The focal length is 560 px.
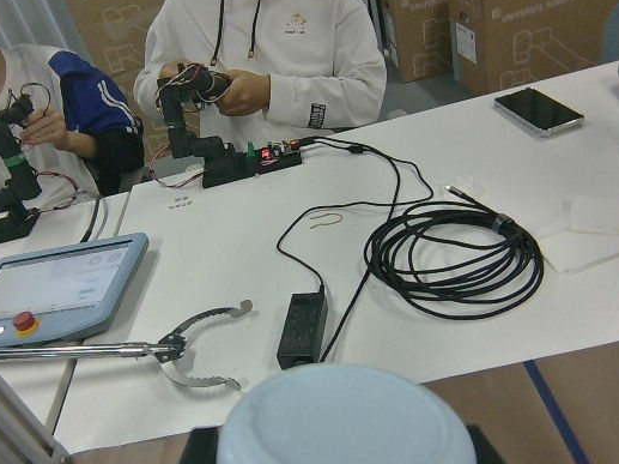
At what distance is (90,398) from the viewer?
2.287ft

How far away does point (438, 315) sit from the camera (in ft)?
2.22

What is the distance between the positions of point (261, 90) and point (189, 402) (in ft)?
2.49

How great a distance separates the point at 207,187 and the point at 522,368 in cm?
71.5

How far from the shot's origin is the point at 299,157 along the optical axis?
3.478 feet

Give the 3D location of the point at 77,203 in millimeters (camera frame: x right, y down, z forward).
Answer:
(-476, -59, 1131)

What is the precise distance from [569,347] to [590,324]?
4.1 centimetres

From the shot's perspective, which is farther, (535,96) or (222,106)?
(222,106)

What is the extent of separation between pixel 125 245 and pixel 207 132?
0.45 metres

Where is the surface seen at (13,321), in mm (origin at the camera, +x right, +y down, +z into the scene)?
(-421, 128, 776)

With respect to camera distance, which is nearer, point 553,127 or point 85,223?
point 553,127

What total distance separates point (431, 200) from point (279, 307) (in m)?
0.29

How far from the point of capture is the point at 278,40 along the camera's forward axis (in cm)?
126.8

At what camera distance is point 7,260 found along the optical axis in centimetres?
95.9

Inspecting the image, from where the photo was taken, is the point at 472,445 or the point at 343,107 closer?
the point at 472,445

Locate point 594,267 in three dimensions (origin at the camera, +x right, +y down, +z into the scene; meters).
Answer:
(0.347, 0.044, 0.687)

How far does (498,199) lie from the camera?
2.733 feet

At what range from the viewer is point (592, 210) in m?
0.77

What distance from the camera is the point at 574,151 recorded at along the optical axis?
2.901 ft

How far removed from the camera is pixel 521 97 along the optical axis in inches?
40.95

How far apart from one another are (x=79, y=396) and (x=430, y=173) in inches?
24.64

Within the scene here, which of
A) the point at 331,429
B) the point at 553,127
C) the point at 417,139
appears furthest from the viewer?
the point at 417,139

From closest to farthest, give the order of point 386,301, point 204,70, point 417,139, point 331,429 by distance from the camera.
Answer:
point 331,429 → point 386,301 → point 417,139 → point 204,70
